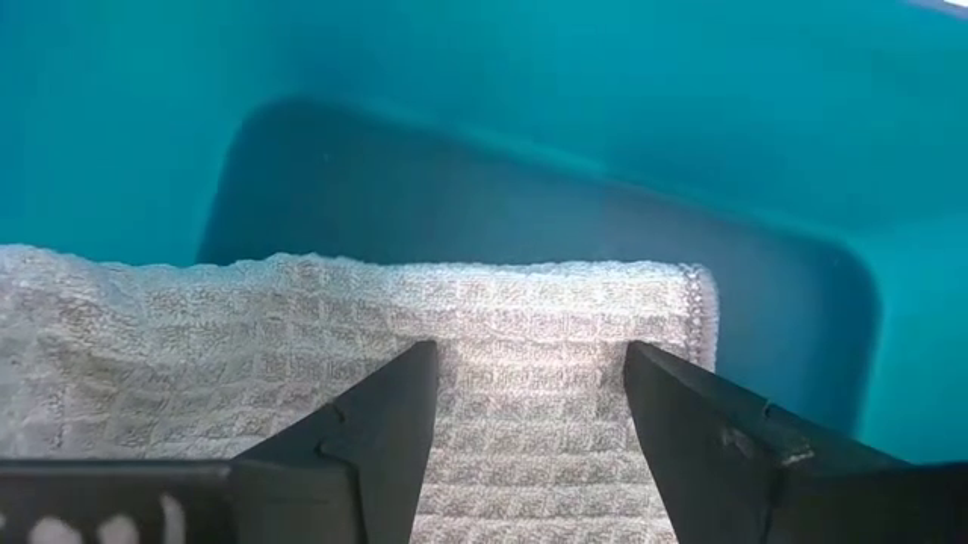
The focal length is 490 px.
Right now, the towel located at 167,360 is 3.0 in from the gripper tips.
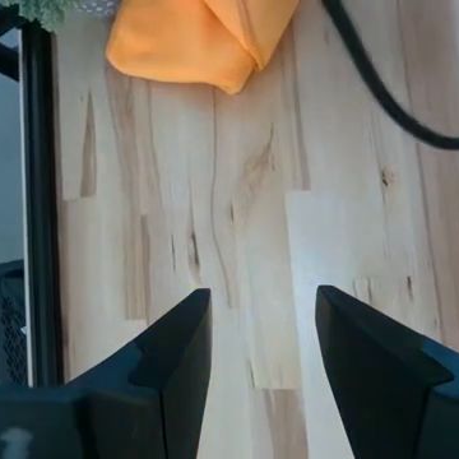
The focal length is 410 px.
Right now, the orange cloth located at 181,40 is 11.0 in from the gripper tips.
